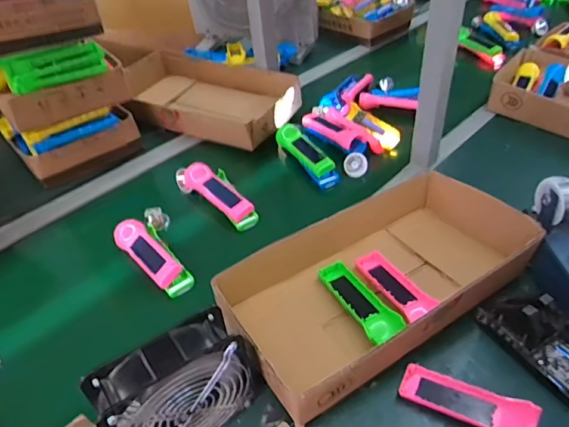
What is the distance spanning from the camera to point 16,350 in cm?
98.0

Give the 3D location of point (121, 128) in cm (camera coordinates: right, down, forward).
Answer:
(-33.2, -17.3, 97.0)

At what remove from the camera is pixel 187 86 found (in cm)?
122.2

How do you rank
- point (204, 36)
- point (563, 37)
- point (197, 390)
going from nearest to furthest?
point (197, 390)
point (563, 37)
point (204, 36)

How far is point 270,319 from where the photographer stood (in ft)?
2.23

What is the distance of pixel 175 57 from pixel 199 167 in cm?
46.4

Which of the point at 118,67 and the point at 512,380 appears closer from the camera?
the point at 512,380

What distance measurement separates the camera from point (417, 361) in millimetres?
567

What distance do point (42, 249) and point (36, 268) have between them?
0.04 metres

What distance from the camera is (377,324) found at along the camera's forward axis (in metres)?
0.58

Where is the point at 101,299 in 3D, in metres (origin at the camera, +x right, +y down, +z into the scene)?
(-0.422, 0.202, 1.080)

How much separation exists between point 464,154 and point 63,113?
82.8cm

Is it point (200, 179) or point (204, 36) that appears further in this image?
point (204, 36)

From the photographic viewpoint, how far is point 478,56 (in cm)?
125.4

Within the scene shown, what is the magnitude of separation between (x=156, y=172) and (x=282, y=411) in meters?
0.67

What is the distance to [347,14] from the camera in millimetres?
1383

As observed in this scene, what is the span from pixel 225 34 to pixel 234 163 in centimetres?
55.5

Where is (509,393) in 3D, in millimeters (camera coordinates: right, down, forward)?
(279, 224, 531)

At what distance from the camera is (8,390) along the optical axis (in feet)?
3.16

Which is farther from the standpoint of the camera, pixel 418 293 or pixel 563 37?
pixel 563 37

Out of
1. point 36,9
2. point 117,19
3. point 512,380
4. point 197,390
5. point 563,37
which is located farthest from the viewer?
point 117,19

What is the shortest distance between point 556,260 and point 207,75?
0.91 meters

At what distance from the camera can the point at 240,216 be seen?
0.79m
